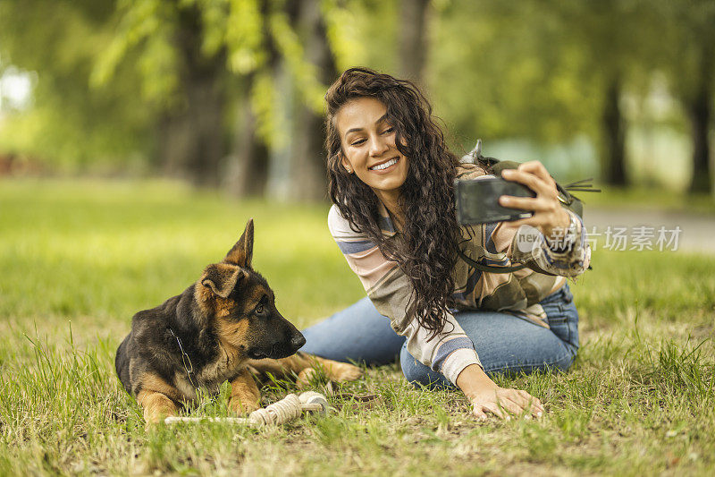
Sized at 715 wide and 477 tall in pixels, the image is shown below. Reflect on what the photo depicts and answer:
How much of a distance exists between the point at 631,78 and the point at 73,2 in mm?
16562

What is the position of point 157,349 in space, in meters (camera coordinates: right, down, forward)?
(-1.04, 0.57, 3.46)

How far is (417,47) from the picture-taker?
11.6m

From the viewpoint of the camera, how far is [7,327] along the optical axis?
5.18m

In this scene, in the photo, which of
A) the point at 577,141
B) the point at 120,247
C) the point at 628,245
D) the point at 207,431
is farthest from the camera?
the point at 577,141

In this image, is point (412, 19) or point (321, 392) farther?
point (412, 19)

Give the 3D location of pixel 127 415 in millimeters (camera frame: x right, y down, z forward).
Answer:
(-1168, 898, 3381)

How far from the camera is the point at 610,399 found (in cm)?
329

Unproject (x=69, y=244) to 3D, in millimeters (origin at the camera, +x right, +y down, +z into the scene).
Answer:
(-3979, 86, 9195)

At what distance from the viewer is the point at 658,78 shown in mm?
23078

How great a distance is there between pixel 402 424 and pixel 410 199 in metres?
1.11

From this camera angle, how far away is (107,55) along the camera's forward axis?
8.50 metres

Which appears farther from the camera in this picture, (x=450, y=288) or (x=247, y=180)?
(x=247, y=180)

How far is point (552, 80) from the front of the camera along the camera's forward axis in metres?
23.1

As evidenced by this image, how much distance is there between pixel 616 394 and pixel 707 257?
198 inches

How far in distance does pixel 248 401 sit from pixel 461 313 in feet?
4.33

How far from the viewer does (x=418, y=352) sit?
348 centimetres

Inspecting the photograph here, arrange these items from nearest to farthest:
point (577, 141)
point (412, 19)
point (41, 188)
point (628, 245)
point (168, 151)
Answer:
point (628, 245) → point (412, 19) → point (41, 188) → point (168, 151) → point (577, 141)

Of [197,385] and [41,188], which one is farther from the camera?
[41,188]

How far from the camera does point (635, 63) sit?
18844 millimetres

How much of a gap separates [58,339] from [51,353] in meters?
1.07

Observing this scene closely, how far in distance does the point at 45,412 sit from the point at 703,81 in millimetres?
18903

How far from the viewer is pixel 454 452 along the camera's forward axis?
2666 mm
